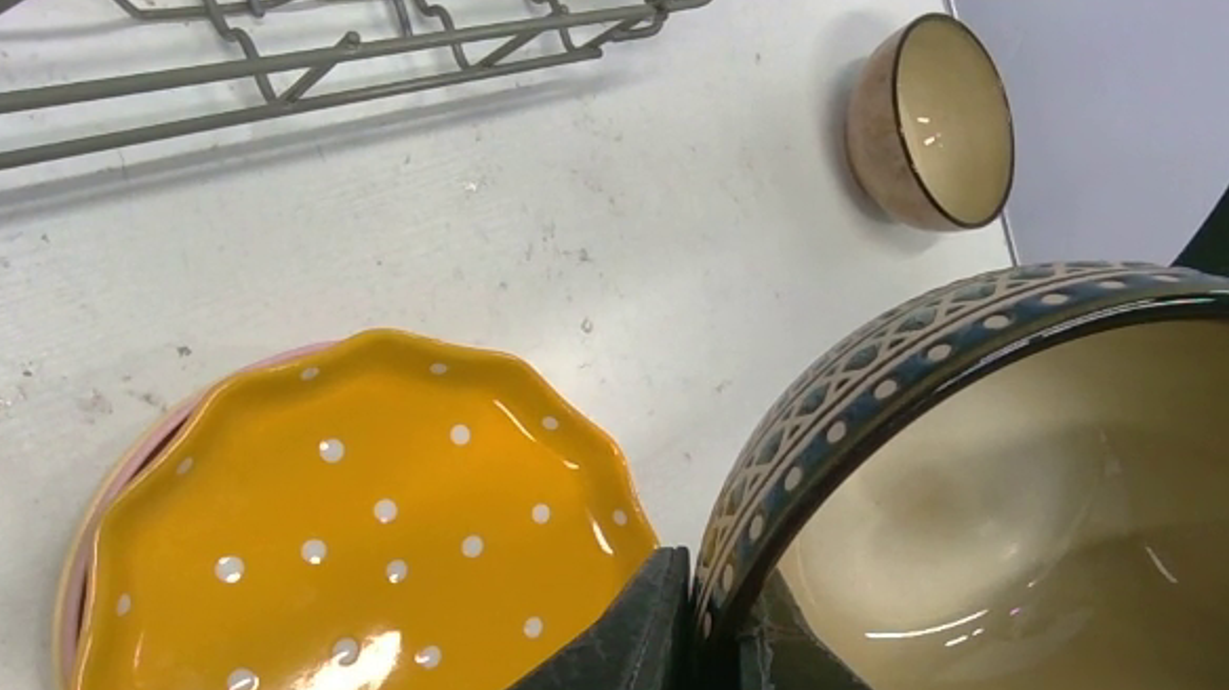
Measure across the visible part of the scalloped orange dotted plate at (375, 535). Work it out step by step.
True span ≈ 18.5 cm
Edge pixels: (99, 526), (653, 533)
Span in pixels = sqrt((653 - 99)^2 + (533 - 526)^2) = 554 px
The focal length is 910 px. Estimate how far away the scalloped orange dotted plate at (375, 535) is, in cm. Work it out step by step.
Depth = focal length * true span / span in pixels = 910 * 18.5 / 554 = 30.4 cm
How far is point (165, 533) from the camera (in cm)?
27.4
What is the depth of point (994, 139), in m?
0.599
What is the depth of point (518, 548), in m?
0.350
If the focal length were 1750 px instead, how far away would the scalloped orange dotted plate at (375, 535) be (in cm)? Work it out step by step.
Depth = focal length * true span / span in pixels = 1750 * 18.5 / 554 = 58.4 cm
